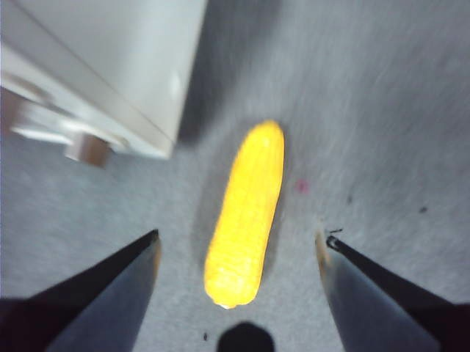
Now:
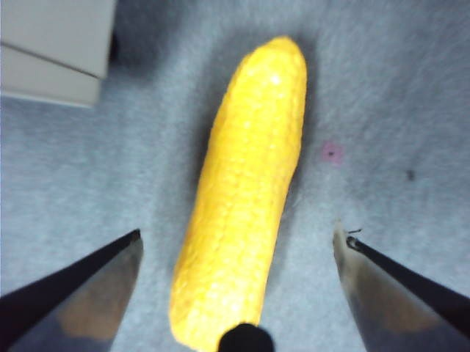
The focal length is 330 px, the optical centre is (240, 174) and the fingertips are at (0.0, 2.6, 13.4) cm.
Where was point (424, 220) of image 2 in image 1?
[361, 226]
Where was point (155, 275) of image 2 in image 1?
[190, 268]
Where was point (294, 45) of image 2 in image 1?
[276, 124]
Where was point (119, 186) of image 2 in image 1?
[170, 209]
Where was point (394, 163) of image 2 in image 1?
[339, 192]
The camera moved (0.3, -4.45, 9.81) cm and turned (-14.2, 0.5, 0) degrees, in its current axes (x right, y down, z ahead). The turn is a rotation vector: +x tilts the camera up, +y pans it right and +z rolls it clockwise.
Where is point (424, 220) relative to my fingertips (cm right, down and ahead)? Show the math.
Match in image 1: (361, 226)
Lens distortion: small
With the camera's turn undone = (361, 226) rotated by (14.2, -0.5, 0) degrees = (357, 144)
Shift in y = 144 - 220 = -76 px
Pixels from centre = 144 - 174 = -30 px
Depth = (focal length * move down - pixels from centre * move ahead) / shift = (330 * (-4.45) - (-30) * 9.81) / (-76) = (-1468.5 - (-294.3)) / (-76) = -1174.2 / (-76) = 15.5 cm
Right of the camera ~ 8.5 cm
Down from the camera ~ 2.1 cm
Offset = (right, down, depth) - fingertips = (8.5, 2.1, 15.5) - (0.0, 2.6, 13.4) = (8.5, -0.5, 2.1) cm
Between the fingers? no
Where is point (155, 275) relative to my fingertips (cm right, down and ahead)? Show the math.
Match in image 1: (190, 268)
Lens distortion: small
With the camera's turn undone = (190, 268) rotated by (14.2, -0.5, 0) degrees = (189, 184)
Shift in y = 184 - 275 = -91 px
Pixels from centre = 184 - 174 = 10 px
Depth = (focal length * move down - pixels from centre * move ahead) / shift = (330 * (-4.45) - 10 * 9.81) / (-91) = (-1468.5 - 98.1) / (-91) = -1566.6 / (-91) = 17.2 cm
Right of the camera = (x - centre x) * depth / focal length = (155 - 240) * 17.2 / 330 = -4.4 cm
Down from the camera = (y - centre y) * depth / focal length = (275 - 174) * 17.2 / 330 = 5.3 cm
Offset = (right, down, depth) - fingertips = (-4.4, 5.3, 17.2) - (0.0, 2.6, 13.4) = (-4.4, 2.7, 3.8) cm
Between the fingers? no
